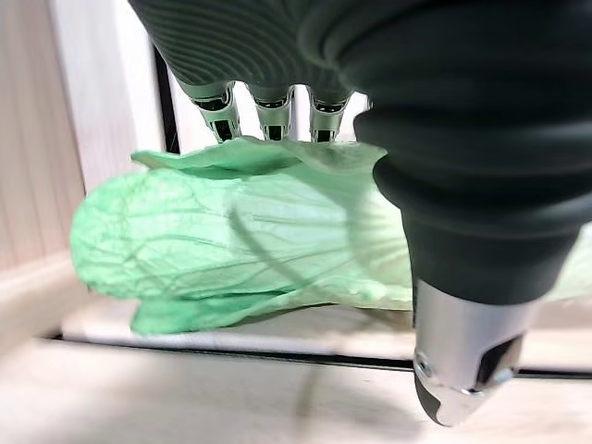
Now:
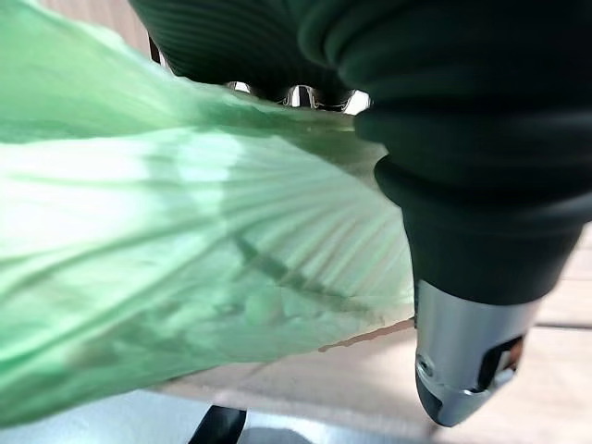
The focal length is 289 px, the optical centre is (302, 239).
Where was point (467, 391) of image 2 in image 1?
on the gripper
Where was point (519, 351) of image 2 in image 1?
on the gripper
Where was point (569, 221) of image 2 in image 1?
on the gripper
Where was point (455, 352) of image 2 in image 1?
on the gripper
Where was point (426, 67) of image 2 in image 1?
on the gripper
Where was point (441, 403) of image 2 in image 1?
on the gripper
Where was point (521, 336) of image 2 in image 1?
on the gripper
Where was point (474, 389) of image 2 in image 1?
on the gripper
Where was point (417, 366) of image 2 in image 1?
on the gripper
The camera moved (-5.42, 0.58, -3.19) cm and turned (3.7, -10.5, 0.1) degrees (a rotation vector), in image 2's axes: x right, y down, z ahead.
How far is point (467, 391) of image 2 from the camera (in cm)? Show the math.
In image 1: it moves with the camera, so can't triangulate
Estimated depth ≈ 7.2 cm
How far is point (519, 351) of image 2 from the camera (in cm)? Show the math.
In image 1: it moves with the camera, so can't triangulate
Estimated depth ≈ 6.6 cm
